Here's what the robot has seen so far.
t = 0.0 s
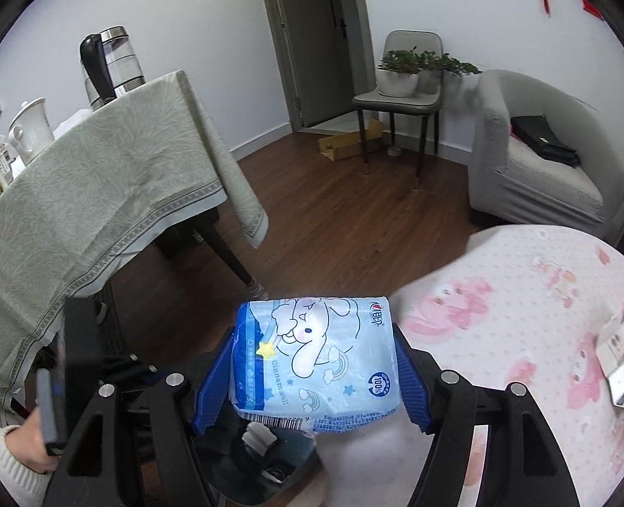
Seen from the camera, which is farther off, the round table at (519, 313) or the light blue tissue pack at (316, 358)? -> The round table
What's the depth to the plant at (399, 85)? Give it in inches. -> 38.7 in
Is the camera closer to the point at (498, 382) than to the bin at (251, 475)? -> Yep
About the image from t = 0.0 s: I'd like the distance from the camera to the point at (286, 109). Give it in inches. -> 78.2 in
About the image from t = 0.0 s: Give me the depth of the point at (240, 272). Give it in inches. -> 29.3 in
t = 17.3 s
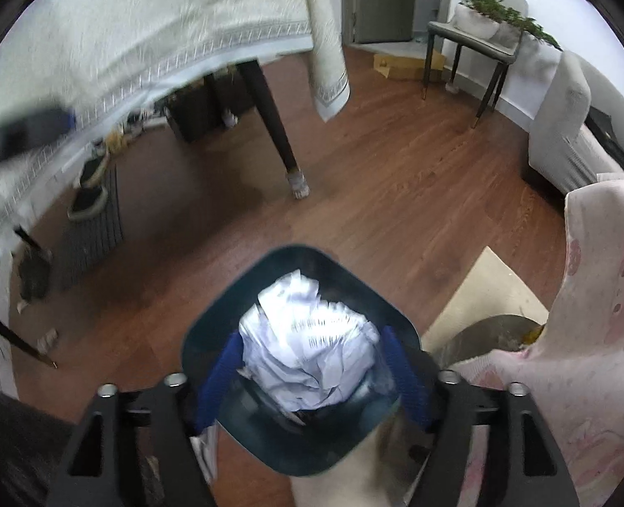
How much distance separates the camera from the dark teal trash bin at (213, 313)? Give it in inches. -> 11.1 in
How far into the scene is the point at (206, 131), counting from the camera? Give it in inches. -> 35.8 in
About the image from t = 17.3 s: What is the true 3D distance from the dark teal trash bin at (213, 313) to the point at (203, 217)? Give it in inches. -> 19.7 in
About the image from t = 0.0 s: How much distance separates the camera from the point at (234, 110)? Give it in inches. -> 64.6 in
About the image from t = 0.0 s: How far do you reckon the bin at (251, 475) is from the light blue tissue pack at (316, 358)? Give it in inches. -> 23.0 in
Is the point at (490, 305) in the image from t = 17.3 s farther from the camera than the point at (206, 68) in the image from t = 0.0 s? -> Nope
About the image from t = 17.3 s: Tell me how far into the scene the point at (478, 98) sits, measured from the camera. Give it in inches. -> 43.1 in
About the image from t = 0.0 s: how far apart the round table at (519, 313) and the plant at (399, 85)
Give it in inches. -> 48.6 in
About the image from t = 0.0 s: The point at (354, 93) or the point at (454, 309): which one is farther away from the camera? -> The point at (354, 93)
